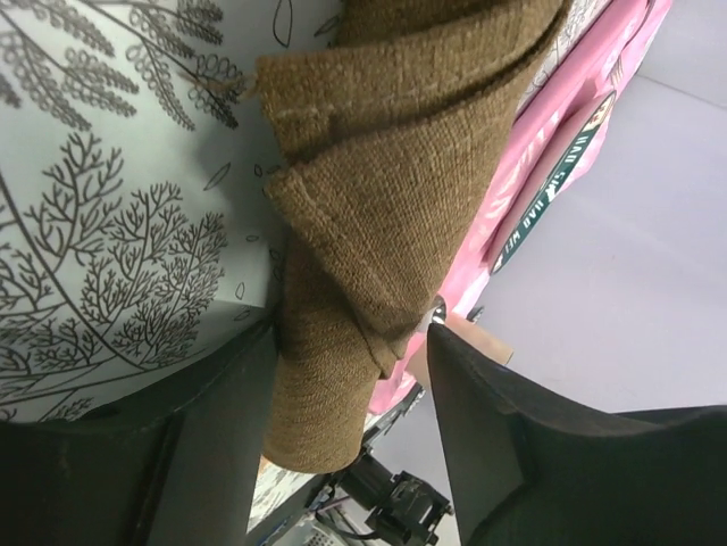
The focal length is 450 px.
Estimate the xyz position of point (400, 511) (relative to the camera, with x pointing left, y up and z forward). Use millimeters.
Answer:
(-59, -299, 567)

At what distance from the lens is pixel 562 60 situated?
0.890ft

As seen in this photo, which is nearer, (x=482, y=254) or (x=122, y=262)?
(x=122, y=262)

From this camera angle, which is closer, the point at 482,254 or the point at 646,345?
the point at 482,254

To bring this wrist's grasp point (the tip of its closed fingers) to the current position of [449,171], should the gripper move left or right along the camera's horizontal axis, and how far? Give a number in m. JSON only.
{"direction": "right", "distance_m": 0.019}

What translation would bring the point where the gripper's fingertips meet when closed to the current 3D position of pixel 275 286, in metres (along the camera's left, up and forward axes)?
(0.023, 0.015, -0.010)

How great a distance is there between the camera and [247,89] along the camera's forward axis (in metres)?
0.083

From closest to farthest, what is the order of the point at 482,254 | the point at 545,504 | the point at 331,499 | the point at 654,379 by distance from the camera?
1. the point at 545,504
2. the point at 482,254
3. the point at 331,499
4. the point at 654,379

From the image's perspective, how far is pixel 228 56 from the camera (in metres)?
0.075

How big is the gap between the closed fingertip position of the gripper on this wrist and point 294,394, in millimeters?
32

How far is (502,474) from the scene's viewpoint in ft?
0.243

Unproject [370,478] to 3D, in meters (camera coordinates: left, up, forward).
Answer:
(-0.022, -0.274, 0.605)

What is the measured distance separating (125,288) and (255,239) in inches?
1.41

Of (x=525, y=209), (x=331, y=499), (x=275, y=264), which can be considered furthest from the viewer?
(x=331, y=499)

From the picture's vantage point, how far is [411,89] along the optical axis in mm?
69

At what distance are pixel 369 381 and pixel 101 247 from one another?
113 millimetres

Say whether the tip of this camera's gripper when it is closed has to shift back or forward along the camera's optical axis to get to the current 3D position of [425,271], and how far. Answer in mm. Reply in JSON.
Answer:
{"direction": "back", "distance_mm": 36}

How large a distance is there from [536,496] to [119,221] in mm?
79

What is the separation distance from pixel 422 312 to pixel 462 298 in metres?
0.356

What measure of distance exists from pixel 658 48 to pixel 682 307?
424mm

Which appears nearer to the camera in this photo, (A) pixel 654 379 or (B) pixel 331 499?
(B) pixel 331 499

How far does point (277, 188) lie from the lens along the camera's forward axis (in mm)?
78

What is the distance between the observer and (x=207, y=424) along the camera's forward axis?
0.270 ft

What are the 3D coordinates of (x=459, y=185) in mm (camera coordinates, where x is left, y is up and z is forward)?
(-21, 18, 90)

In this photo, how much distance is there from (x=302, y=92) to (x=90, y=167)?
3.4 cm

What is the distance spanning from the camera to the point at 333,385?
0.154 meters

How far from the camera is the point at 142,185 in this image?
77mm
